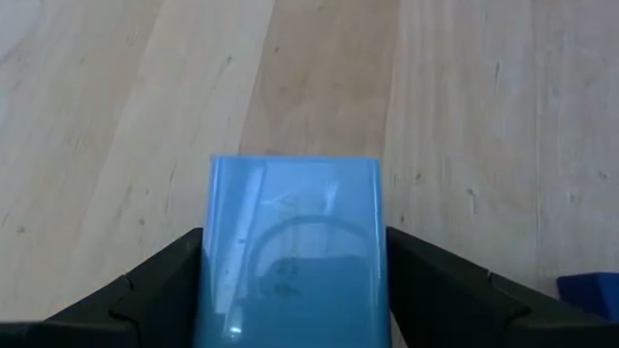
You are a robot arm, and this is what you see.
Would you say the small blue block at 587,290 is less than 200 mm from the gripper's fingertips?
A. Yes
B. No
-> A.
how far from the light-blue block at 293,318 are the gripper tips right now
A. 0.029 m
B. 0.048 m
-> A.
